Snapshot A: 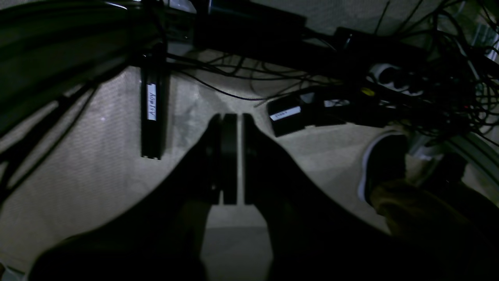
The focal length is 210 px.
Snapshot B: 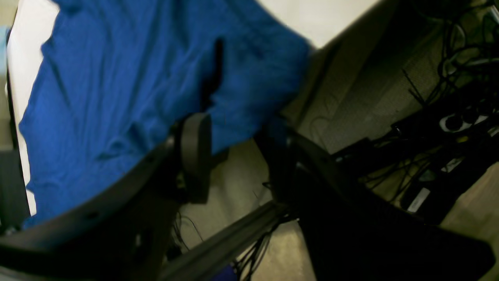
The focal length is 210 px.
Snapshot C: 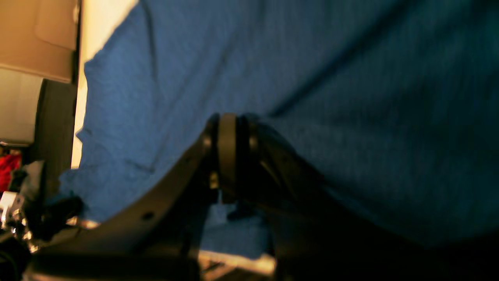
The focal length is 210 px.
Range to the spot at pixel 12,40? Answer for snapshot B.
594 millimeters.
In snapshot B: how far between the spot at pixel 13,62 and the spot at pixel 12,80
53 millimeters.
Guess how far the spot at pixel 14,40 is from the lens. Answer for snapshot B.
579 millimeters.
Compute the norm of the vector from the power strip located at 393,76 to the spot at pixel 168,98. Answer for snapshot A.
542 millimeters.
